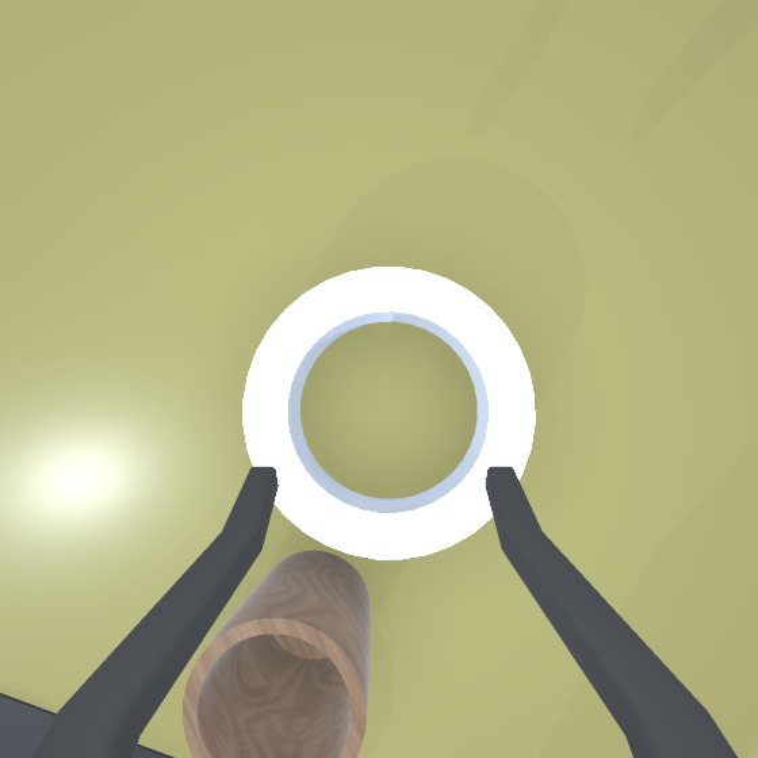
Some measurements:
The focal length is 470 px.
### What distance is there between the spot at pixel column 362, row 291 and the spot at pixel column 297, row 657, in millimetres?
about 152 mm

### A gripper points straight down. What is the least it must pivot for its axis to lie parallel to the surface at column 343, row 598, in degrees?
about 2 deg

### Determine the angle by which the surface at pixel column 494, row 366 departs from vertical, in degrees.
about 90 deg

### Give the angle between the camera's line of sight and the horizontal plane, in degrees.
about 87 deg

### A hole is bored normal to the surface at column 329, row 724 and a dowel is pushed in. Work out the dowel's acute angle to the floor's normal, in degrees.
about 89 deg

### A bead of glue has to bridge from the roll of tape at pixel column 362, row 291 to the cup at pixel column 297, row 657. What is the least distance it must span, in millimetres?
about 9 mm

